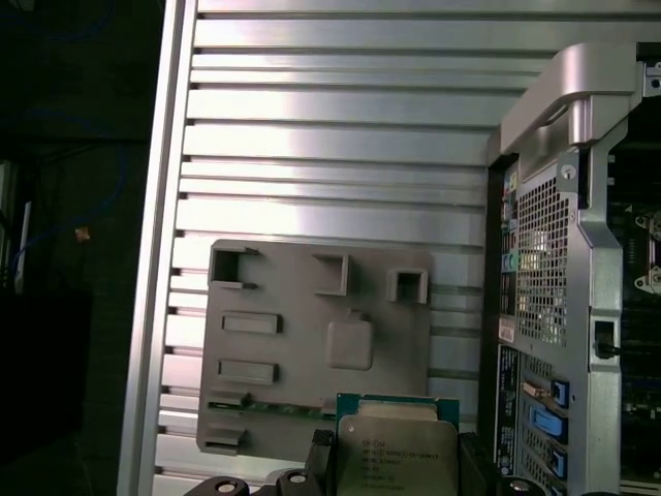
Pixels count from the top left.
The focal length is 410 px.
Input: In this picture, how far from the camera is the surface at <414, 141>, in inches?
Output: 15.5in
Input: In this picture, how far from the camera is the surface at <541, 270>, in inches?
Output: 11.0in
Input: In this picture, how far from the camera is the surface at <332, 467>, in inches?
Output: 5.4in
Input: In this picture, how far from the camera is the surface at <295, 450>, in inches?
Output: 15.0in
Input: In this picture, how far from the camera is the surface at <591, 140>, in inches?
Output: 9.0in
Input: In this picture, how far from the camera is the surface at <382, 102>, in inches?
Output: 15.8in
